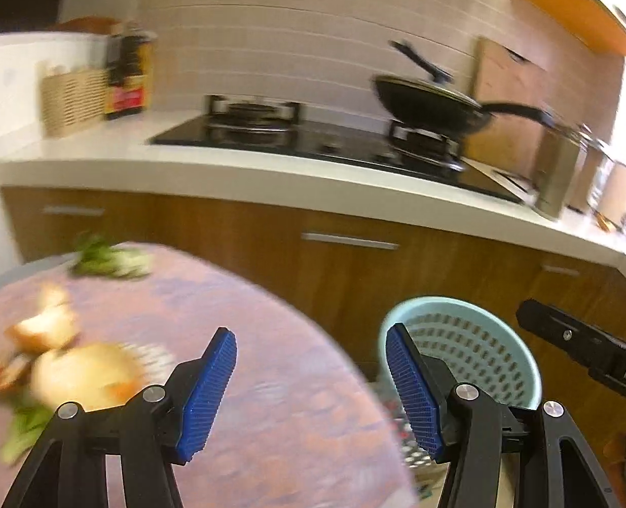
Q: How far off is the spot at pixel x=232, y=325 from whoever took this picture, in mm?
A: Around 303 mm.
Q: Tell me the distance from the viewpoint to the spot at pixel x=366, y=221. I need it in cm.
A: The camera is 46.0 cm from the spot at pixel x=366, y=221.
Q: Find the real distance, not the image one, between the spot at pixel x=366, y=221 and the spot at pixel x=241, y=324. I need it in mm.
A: About 249 mm.
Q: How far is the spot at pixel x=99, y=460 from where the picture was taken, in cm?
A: It's 5.4 cm away.
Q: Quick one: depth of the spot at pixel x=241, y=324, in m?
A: Depth: 0.307 m.
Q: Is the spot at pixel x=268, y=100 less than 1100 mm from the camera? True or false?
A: True.
